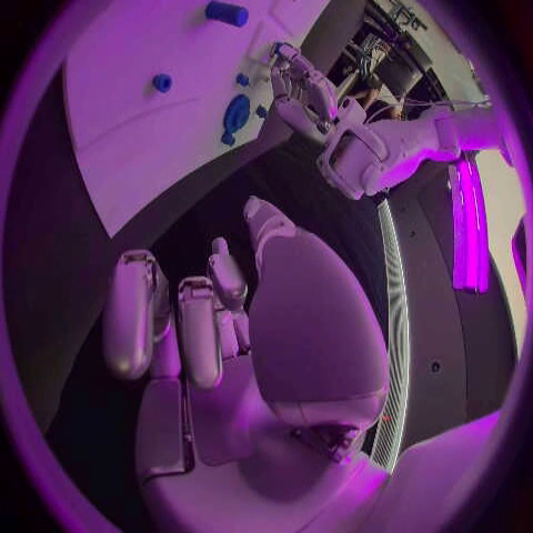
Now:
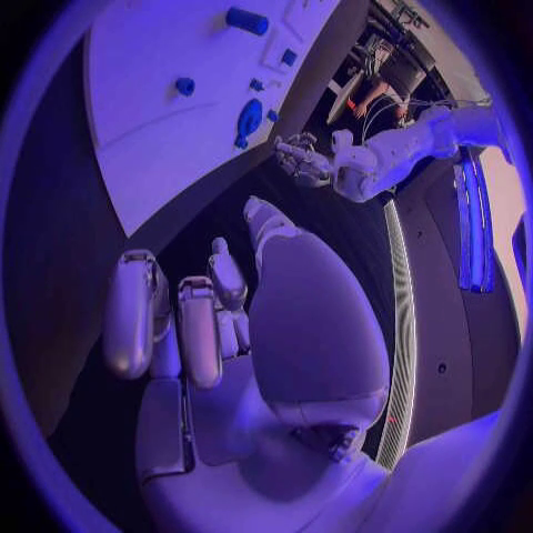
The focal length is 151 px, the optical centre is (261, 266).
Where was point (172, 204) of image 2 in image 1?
[156, 204]
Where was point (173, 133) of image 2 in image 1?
[152, 132]
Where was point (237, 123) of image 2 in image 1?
[223, 120]
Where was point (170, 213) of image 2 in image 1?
[154, 213]
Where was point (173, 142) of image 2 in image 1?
[152, 141]
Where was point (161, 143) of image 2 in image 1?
[139, 143]
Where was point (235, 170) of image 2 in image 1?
[224, 168]
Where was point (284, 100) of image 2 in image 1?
[274, 96]
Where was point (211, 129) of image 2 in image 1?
[193, 126]
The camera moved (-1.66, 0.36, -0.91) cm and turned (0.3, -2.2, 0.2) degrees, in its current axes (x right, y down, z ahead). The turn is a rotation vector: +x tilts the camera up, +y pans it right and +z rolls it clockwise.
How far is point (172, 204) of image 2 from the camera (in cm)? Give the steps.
In image 1: (156, 204)
Lens distortion: too large to triangulate
Depth by eye: about 23.0 cm
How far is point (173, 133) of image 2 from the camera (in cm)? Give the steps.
In image 1: (152, 132)
Lens distortion: too large to triangulate
Depth by eye: about 13.0 cm
